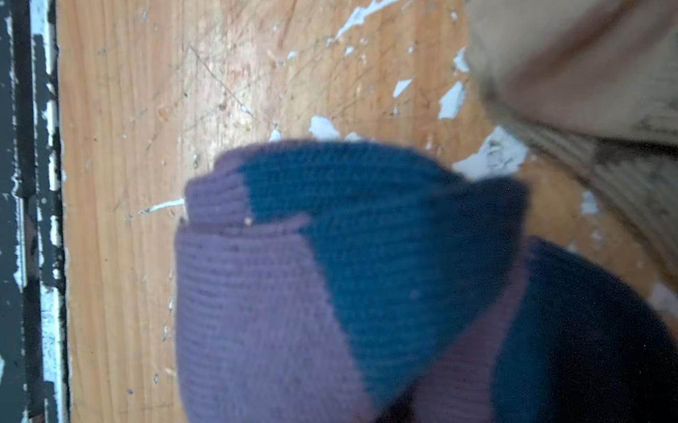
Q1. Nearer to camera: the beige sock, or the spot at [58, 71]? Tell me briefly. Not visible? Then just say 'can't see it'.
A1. The beige sock, by the look of it.

